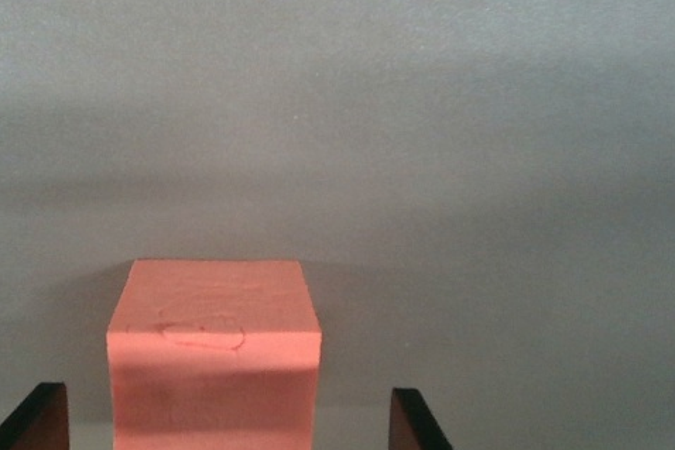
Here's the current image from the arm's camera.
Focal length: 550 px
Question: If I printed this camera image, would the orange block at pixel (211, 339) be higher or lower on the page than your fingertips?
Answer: The orange block at pixel (211, 339) is higher in the camera image.

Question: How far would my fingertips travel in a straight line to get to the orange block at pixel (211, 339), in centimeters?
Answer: Around 3 cm, I'd say.

